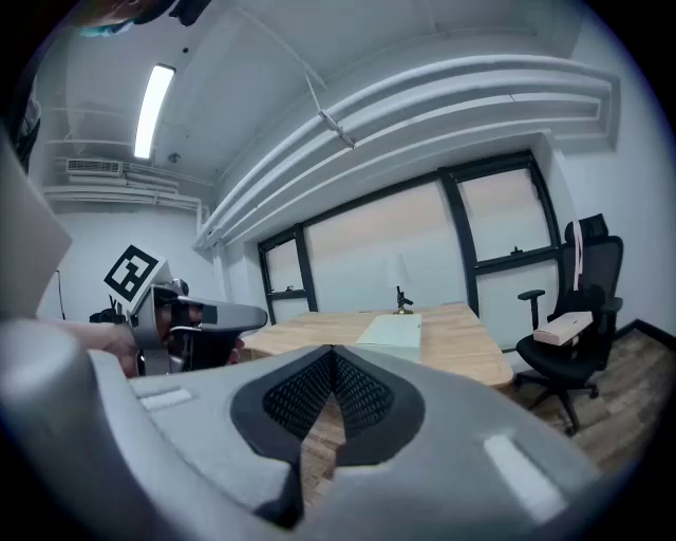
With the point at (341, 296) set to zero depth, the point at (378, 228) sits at -27 cm.
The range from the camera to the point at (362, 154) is 112 cm.
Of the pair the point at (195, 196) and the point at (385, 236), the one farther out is the point at (195, 196).
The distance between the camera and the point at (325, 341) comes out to 78 cm.
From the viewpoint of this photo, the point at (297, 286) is 214 cm away.
